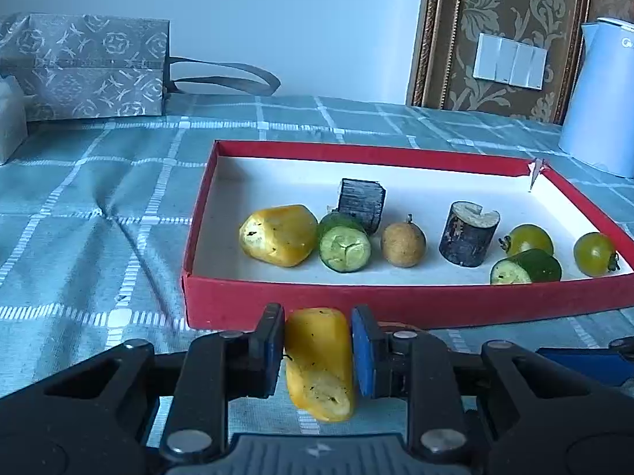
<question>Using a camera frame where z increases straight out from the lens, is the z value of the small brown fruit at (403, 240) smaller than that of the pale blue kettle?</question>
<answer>yes</answer>
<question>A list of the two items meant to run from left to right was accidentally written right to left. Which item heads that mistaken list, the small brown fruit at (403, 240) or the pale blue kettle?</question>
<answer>the pale blue kettle</answer>
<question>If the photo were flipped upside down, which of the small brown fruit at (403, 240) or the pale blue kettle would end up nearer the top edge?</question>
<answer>the small brown fruit</answer>
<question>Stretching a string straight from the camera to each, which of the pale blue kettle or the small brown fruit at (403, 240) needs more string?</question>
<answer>the pale blue kettle</answer>
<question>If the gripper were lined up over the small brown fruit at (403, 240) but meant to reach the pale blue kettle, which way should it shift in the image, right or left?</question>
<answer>right</answer>
